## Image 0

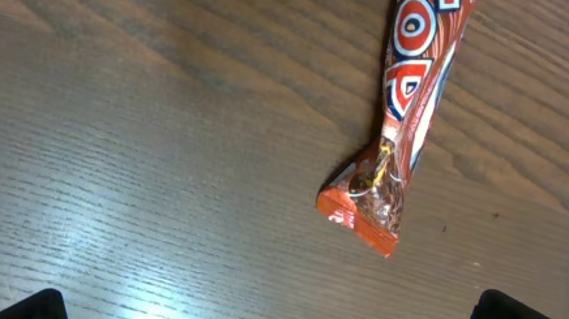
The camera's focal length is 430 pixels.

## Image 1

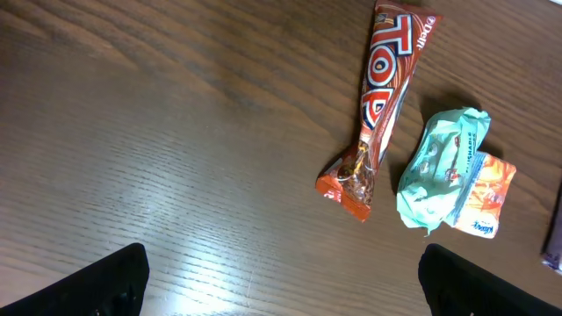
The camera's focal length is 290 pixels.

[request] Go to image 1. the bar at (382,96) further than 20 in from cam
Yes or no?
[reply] No.
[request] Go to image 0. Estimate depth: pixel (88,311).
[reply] 9.5 in.
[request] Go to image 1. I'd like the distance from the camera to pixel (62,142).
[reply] 8.5 in.
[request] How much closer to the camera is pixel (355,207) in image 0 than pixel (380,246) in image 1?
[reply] 1.7 in.
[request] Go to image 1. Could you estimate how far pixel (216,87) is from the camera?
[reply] 8.9 in.
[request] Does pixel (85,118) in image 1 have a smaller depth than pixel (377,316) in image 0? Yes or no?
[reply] Yes.
